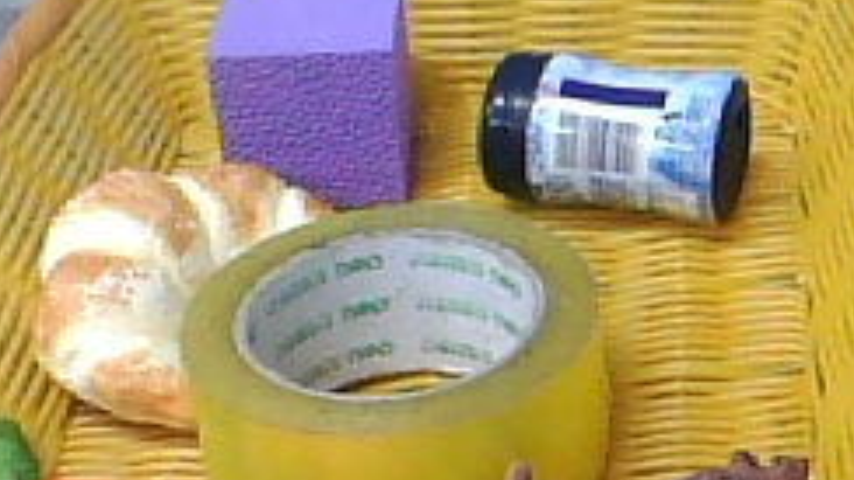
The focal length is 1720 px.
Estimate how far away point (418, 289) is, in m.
0.491
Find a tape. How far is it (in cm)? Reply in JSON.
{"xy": [390, 352], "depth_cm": 50.4}
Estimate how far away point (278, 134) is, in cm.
55.5
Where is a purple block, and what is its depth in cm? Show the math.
Location: (313, 71)
Endpoints: (211, 85), (411, 85)
Size in the image = 411 − 211 = 200 px
Actual size ≈ 6.3 cm
Depth = focal length × actual size / size in the image = 1720 × 6.3 / 200 = 54.2 cm
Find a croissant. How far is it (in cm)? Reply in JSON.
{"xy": [141, 236], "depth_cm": 49.8}
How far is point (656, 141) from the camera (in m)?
0.525
